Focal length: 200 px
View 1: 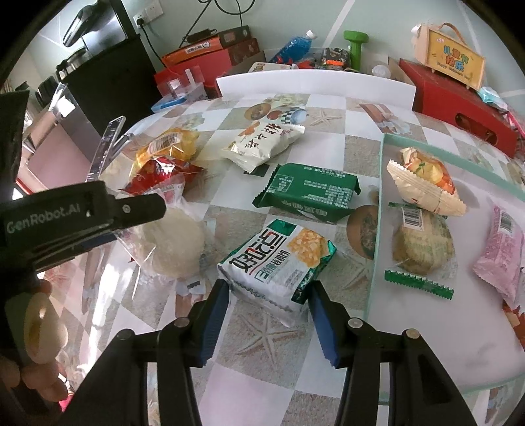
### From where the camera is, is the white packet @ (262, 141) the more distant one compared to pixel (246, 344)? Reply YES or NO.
YES

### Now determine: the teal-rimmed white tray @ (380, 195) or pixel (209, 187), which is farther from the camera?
Pixel (209, 187)

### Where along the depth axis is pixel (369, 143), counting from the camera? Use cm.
19.8 centimeters

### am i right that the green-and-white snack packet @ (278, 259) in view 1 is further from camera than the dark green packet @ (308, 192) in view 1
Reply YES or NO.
NO

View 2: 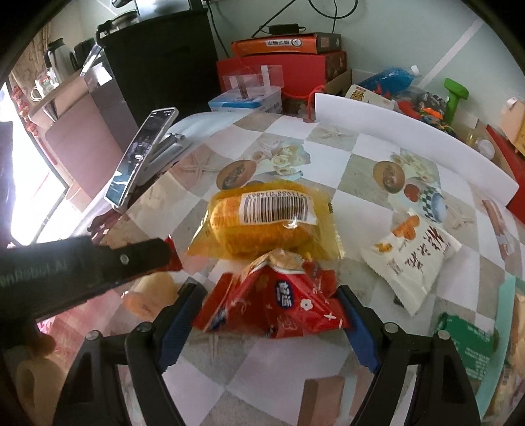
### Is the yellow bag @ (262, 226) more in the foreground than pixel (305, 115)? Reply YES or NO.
YES

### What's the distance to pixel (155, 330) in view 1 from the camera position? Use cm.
13.9 centimeters

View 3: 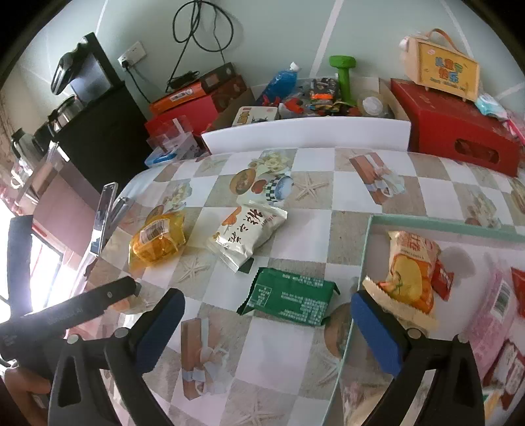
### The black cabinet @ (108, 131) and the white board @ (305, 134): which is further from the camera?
The black cabinet

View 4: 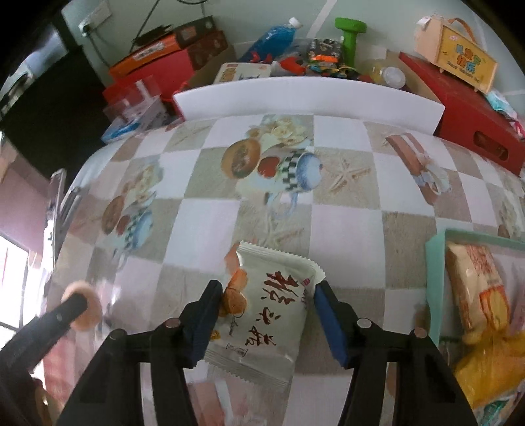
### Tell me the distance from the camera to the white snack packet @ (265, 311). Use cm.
10.3 centimeters

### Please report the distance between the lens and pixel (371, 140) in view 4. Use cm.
17.6 centimeters

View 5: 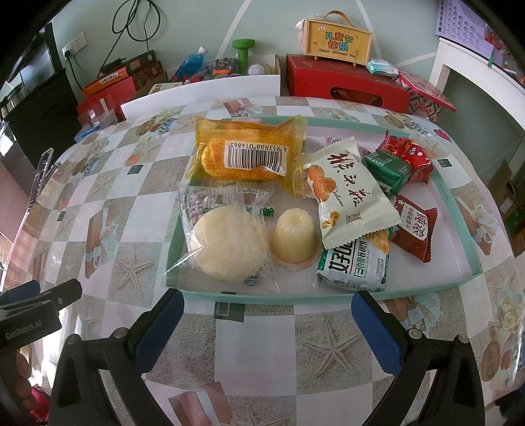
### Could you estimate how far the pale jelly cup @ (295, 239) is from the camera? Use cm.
13.7 centimeters

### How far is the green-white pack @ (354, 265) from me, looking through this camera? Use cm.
12.8 centimeters

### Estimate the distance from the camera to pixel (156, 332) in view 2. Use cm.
6.6 centimeters

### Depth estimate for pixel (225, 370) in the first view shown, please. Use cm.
11.7 centimeters

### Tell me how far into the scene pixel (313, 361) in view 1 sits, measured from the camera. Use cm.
11.1 centimeters

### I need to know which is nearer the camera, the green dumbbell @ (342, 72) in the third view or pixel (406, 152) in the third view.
Pixel (406, 152) in the third view

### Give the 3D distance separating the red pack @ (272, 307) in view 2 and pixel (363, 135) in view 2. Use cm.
24.9 centimeters

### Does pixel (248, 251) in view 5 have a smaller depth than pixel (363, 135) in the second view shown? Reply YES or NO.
YES

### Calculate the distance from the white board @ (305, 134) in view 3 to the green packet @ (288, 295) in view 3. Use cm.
26.7 centimeters

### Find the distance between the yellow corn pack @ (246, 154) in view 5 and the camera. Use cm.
14.1 centimeters

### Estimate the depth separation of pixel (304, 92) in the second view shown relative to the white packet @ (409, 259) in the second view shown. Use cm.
23.2 centimeters

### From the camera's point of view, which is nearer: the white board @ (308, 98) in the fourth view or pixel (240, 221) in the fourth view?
Pixel (240, 221) in the fourth view

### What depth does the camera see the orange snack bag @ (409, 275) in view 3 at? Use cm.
10.6 centimeters

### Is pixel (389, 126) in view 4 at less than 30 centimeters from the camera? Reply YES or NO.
YES

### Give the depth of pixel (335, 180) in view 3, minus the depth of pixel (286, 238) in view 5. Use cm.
10.3 centimeters

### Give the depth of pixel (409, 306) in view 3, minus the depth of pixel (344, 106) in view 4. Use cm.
-11.1 centimeters

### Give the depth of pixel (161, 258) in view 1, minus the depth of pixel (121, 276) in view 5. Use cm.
-3.8 centimeters

